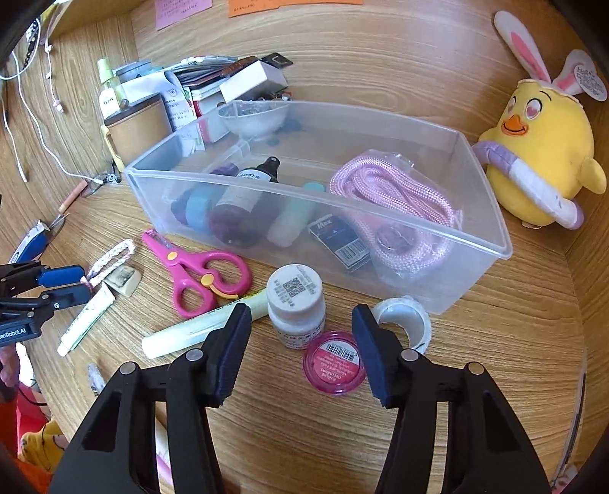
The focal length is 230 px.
Length of the straight line joining the pale marker located at (198, 327) and the white bottle located at (295, 304)?

Estimated: 7 cm.

What is the Euclidean distance between the surface at (286, 200) and the tape roll located at (407, 315)?

9 cm

From the camera's point of view, is the surface at (223, 270) or the pink round tin located at (335, 361) farther away?

The surface at (223, 270).

From where this photo was taken, how far away is the tape roll located at (407, 315)?

Roughly 12 cm.

Compute the depth of the surface at (298, 334) in camera coordinates.

About 11 cm from the camera.

How far back from the lens is the pale marker located at (198, 327)?

Close to 13 cm.

